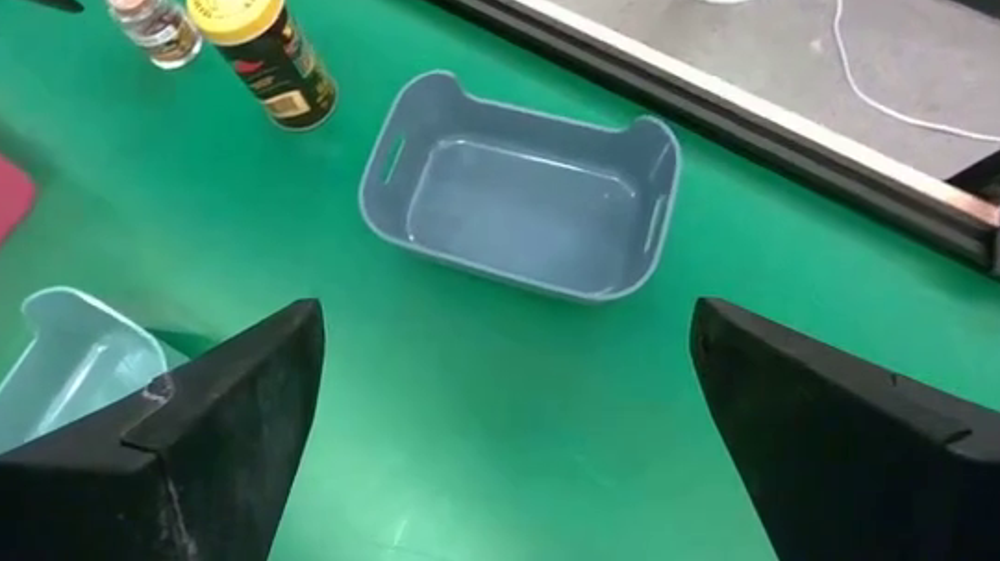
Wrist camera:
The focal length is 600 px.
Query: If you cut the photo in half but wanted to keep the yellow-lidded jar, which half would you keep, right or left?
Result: Left.
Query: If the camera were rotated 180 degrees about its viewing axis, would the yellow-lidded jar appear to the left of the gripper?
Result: No.
